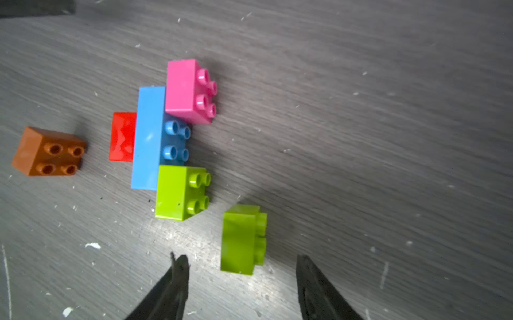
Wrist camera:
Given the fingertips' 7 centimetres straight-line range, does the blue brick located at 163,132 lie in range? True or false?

false

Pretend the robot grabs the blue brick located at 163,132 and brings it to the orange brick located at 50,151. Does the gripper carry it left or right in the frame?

left

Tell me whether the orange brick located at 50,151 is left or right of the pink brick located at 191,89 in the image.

left

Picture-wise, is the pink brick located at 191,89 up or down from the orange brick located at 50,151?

up

